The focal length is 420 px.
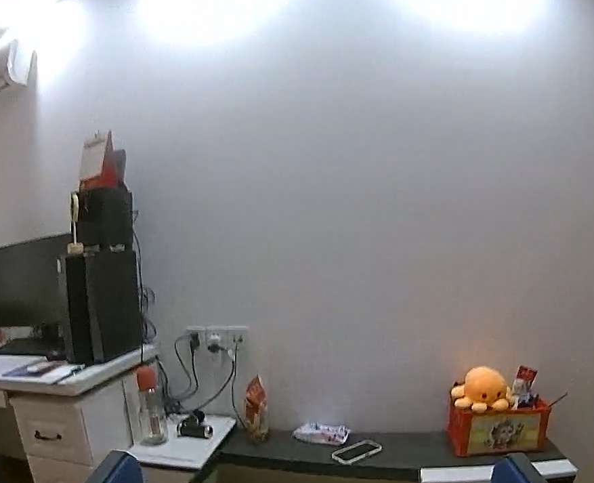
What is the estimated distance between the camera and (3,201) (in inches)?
66.26

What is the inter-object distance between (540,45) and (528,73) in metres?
0.18

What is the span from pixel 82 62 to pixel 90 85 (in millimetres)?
165

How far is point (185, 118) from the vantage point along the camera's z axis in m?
1.54

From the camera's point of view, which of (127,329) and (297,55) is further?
(297,55)

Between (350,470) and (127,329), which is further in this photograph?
(127,329)

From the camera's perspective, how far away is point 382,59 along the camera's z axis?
1.45 meters

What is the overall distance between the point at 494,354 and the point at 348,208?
732mm

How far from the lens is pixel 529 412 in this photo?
3.598 ft

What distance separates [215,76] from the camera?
5.034ft

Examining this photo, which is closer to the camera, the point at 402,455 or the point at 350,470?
the point at 350,470

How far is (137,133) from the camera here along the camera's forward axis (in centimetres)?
157.0

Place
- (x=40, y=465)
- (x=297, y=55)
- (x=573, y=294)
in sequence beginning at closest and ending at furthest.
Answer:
(x=40, y=465) → (x=573, y=294) → (x=297, y=55)

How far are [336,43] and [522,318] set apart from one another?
1.22 meters

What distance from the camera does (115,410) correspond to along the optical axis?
1.15 meters

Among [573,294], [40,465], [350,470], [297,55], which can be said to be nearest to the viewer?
[350,470]

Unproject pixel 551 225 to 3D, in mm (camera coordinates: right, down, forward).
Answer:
(917, -105, 1327)

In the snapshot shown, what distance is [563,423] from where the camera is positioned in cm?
126.6

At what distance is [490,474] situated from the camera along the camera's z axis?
0.98 m

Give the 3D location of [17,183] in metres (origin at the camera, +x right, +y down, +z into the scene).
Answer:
(-1.317, -0.356, 1.671)

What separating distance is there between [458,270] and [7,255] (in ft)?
5.87

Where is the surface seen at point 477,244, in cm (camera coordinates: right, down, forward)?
(62.0, -0.9, 136.2)

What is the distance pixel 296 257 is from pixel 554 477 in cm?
111.5
